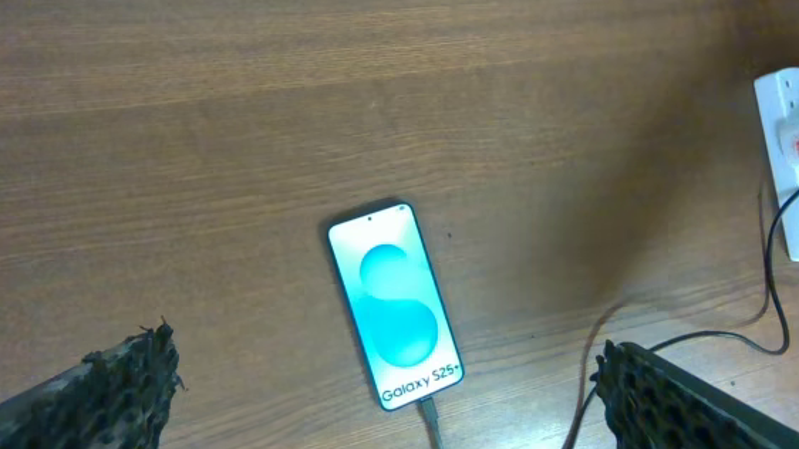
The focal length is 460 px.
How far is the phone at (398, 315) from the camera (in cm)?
37.6
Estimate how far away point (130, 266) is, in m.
0.340
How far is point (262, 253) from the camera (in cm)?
36.4
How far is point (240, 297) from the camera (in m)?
0.357
